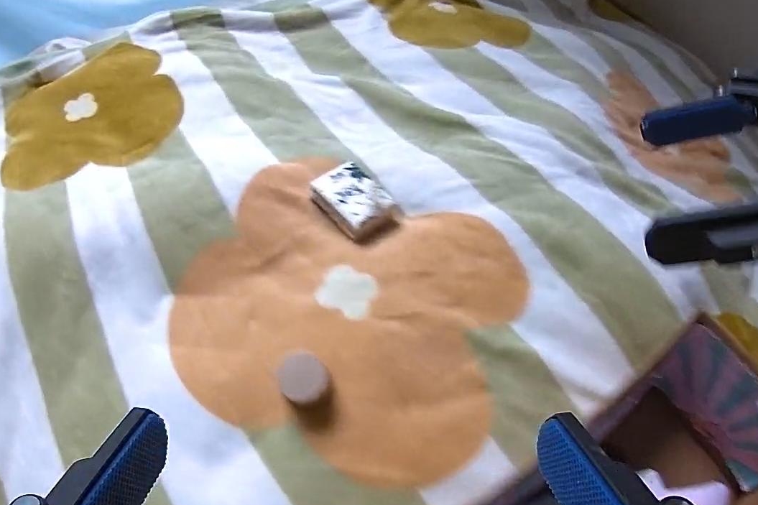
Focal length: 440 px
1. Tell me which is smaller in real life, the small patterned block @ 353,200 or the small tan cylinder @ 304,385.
the small tan cylinder
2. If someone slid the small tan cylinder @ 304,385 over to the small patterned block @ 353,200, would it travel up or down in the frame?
up
